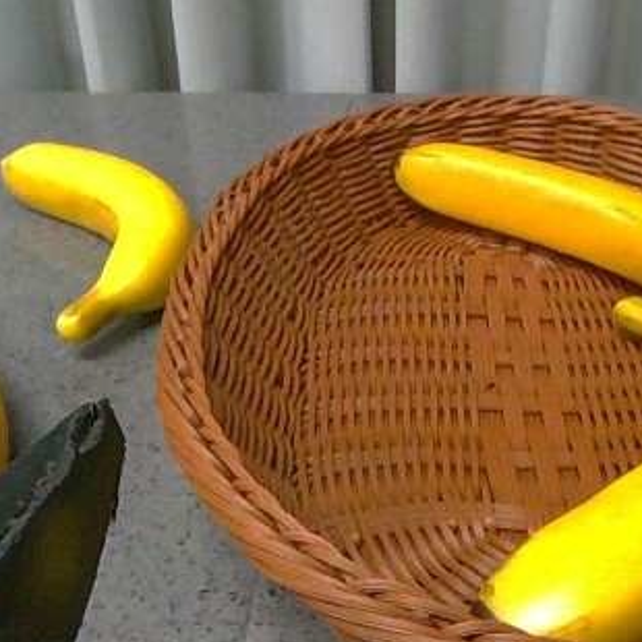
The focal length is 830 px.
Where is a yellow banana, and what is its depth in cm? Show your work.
Location: (595, 218)
Opposite edges: (562, 252), (593, 177)
Size in pixels = √((593 - 562)² + (252 - 177)²) = 81 px
Actual size ≈ 3.8 cm
Distance = focal length × actual size / size in pixels = 830 × 3.8 / 81 = 38.9 cm
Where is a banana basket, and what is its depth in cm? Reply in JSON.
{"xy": [396, 384], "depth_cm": 32.9}
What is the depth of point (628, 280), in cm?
38.8
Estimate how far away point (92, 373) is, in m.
0.35
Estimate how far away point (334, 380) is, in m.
0.33
